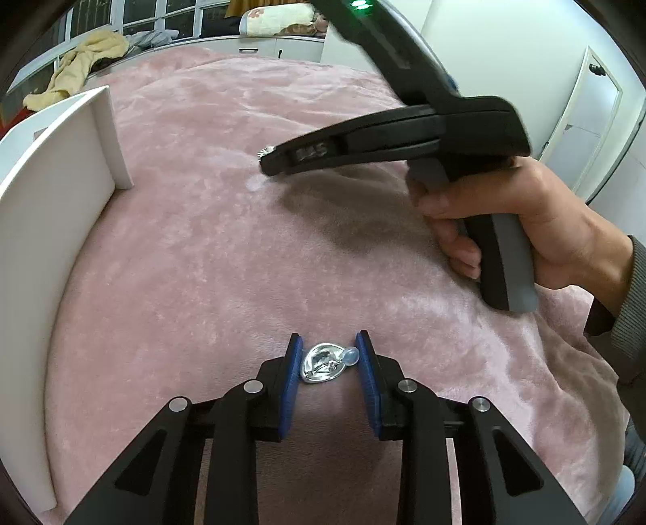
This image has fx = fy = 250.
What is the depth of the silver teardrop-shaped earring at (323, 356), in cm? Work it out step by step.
Actual size ≈ 1.8 cm
Edges: (315, 345), (338, 376)
Size in the image = √((338 − 315)² + (376 − 345)²) = 39 px
Depth = focal length × actual size ÷ size in the image = 250 × 1.8 ÷ 39 = 11.5 cm
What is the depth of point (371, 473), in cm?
8.6
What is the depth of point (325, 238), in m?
0.15
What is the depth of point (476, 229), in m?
0.12
